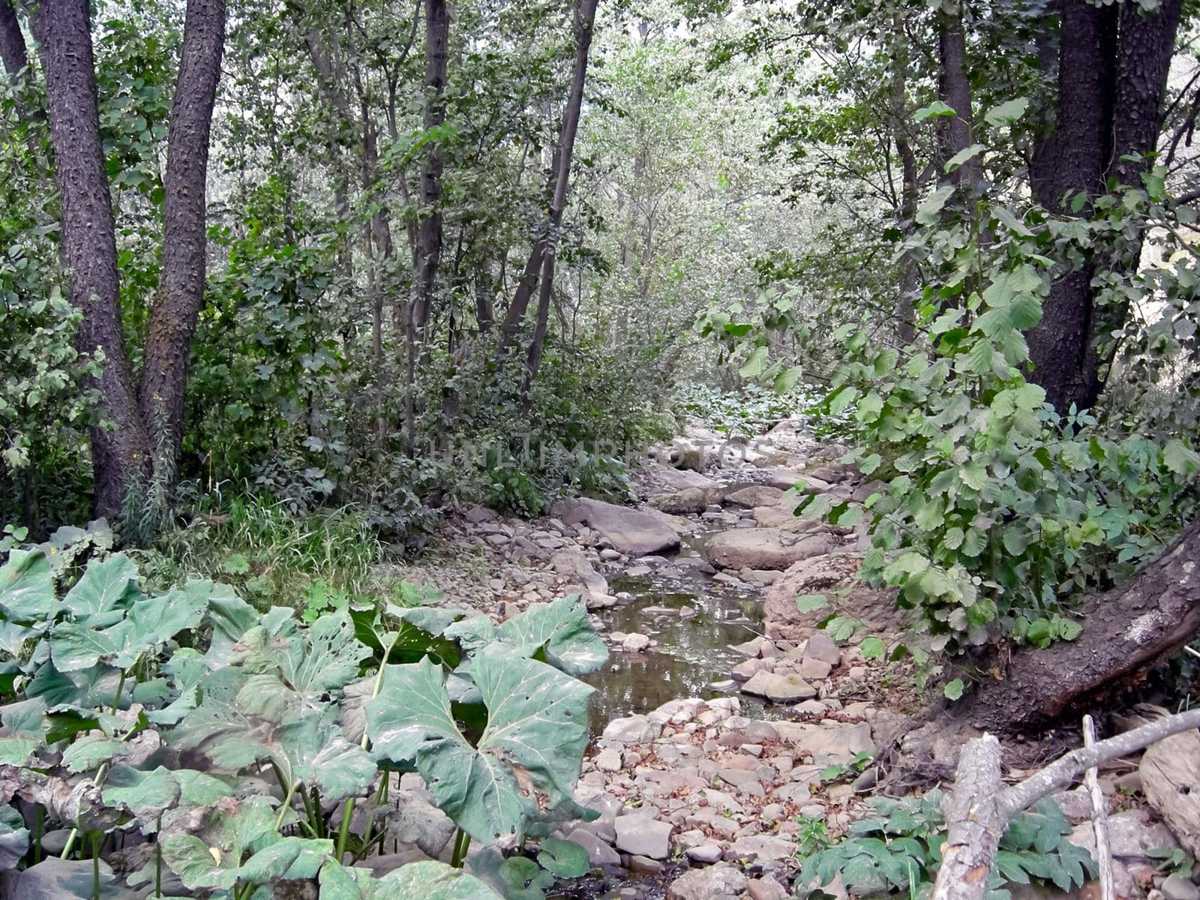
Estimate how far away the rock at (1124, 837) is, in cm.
266.0
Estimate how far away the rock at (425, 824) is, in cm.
267.4
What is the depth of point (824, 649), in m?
5.102
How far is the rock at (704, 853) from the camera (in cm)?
322.3
